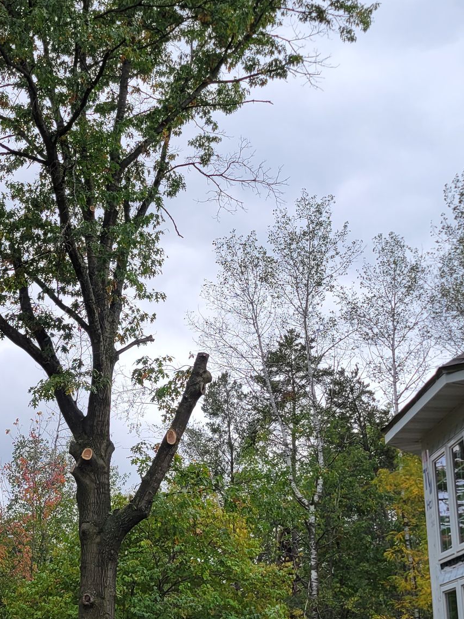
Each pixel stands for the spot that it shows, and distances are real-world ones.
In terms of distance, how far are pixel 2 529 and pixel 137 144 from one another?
19.4 metres

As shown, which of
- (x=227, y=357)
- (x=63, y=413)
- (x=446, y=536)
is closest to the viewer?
(x=446, y=536)

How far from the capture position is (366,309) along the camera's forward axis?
27930 mm

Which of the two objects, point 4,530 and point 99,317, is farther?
point 4,530

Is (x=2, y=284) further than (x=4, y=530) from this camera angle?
No

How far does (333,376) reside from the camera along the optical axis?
3535 cm

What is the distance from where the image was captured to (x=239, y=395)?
39.9 m

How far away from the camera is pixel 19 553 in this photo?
94.8 feet

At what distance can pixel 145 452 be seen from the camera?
56.4 feet

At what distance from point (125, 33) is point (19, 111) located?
6.52ft

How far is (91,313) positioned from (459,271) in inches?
680

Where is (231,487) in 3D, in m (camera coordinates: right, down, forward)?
(-0.02, 3.22, 17.30)

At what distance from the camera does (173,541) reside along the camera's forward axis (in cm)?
1588

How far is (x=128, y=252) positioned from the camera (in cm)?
1334

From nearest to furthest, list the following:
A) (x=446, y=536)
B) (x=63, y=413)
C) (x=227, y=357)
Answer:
(x=446, y=536)
(x=63, y=413)
(x=227, y=357)

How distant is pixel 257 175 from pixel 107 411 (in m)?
4.38

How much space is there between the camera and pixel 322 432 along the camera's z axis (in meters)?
28.9

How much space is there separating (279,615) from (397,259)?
46.5ft

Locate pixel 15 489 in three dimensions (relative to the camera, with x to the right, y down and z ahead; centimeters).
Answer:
(-759, 631, 3284)

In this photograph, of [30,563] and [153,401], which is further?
[30,563]

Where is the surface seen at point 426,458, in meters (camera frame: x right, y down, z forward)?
(1.99, 1.53, 9.94)

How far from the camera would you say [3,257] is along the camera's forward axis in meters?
13.6

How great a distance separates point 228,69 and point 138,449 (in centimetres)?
691
